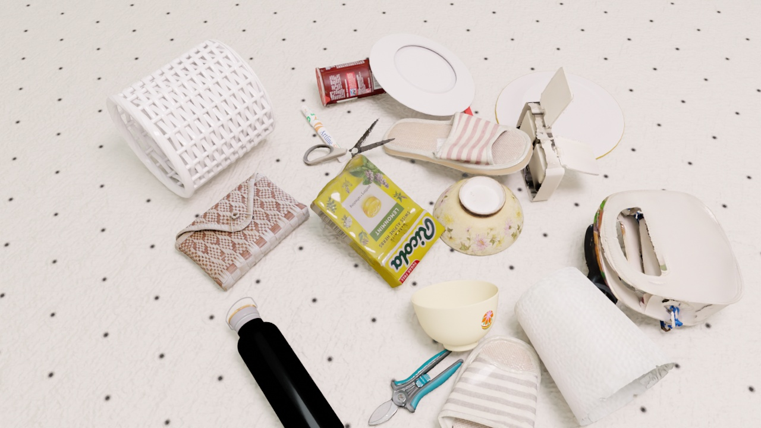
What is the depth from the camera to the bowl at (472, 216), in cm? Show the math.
Edge pixels: (432, 214), (523, 215)
Physical size parallel to the image plane ≈ 14.2 cm
Size in pixels = sqrt((523 - 432)^2 + (215 - 214)^2) = 91 px
Focal length ≈ 550 px
Depth = focal length * physical size / size in pixels = 550 * 14.2 / 91 = 85.8 cm
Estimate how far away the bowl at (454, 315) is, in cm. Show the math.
Edge pixels: (411, 301), (498, 301)
Physical size parallel to the image plane ≈ 11.8 cm
Size in pixels = 498 - 411 = 87 px
Depth = focal length * physical size / size in pixels = 550 * 11.8 / 87 = 74.6 cm
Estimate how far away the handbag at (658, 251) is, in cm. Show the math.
Edge pixels: (596, 260), (736, 260)
Physical size parallel to the image plane ≈ 19.8 cm
Size in pixels = 736 - 596 = 140 px
Depth = focal length * physical size / size in pixels = 550 * 19.8 / 140 = 77.8 cm
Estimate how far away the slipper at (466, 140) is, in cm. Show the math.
Edge pixels: (391, 126), (530, 159)
Physical size parallel to the image plane ≈ 23.4 cm
Size in pixels = sqrt((530 - 391)^2 + (159 - 126)^2) = 143 px
Depth = focal length * physical size / size in pixels = 550 * 23.4 / 143 = 90.0 cm
